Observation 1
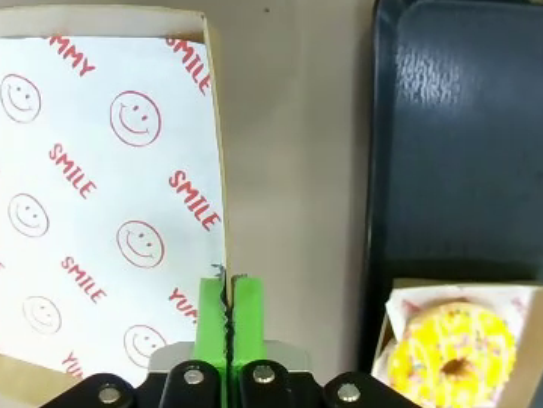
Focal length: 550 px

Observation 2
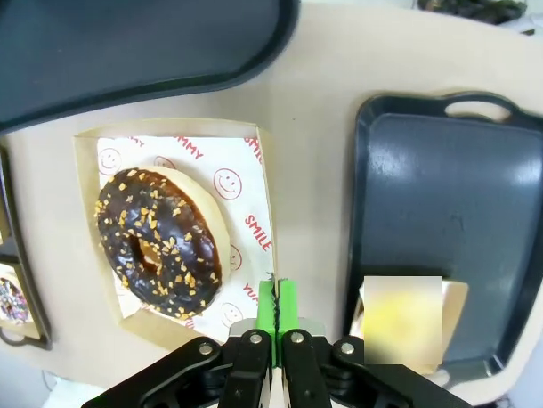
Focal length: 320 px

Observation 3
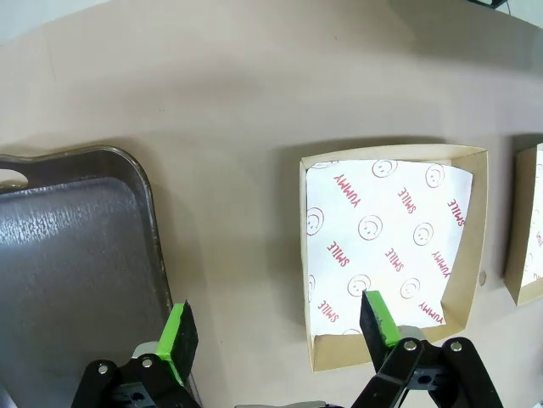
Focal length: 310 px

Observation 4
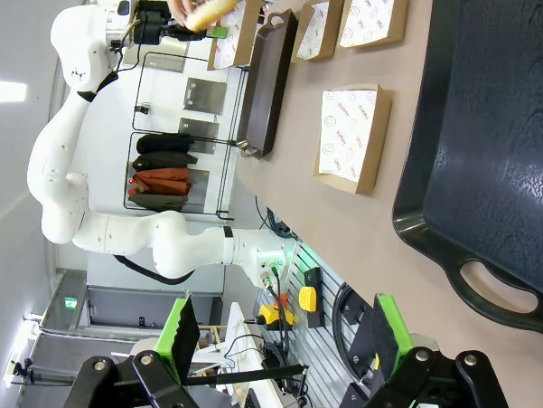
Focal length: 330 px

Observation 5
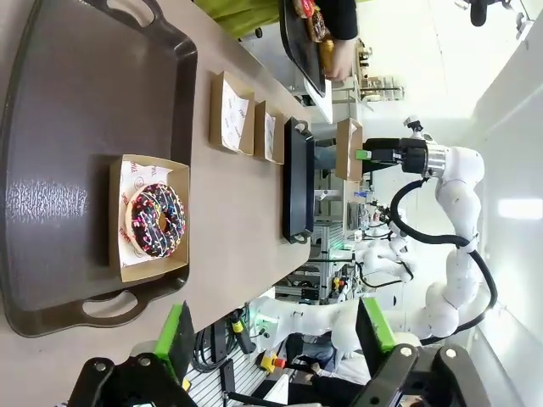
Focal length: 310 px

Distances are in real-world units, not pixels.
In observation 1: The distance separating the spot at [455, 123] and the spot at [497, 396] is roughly 22.1 cm.
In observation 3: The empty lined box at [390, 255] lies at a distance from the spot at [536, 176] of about 14.1 cm.
